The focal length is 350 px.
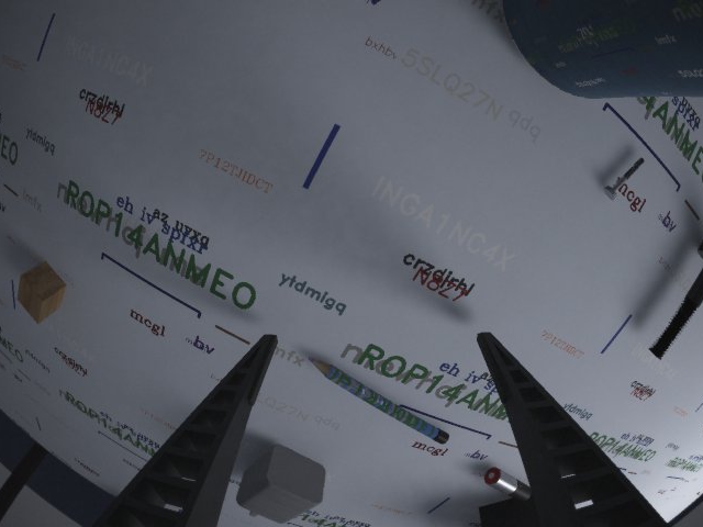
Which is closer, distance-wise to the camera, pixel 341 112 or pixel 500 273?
pixel 341 112

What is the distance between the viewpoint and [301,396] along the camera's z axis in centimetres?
18.5

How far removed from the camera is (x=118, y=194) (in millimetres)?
148

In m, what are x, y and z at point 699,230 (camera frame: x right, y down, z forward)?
(0.202, -0.020, 0.130)

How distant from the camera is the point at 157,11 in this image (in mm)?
114

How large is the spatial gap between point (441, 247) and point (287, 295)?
7.3cm

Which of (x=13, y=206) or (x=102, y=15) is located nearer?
(x=102, y=15)

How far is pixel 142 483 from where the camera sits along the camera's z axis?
3.05 inches

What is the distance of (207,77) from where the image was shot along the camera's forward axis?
0.126 metres

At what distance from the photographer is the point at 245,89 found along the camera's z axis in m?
0.128

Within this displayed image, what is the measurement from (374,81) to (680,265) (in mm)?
198

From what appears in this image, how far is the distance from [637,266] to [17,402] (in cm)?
56.1

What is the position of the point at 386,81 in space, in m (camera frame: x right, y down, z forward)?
(0.013, -0.071, 0.124)

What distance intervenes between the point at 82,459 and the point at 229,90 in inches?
15.53

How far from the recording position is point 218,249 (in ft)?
0.508

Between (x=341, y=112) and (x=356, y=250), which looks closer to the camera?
(x=341, y=112)

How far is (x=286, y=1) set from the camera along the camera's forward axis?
11.3 centimetres
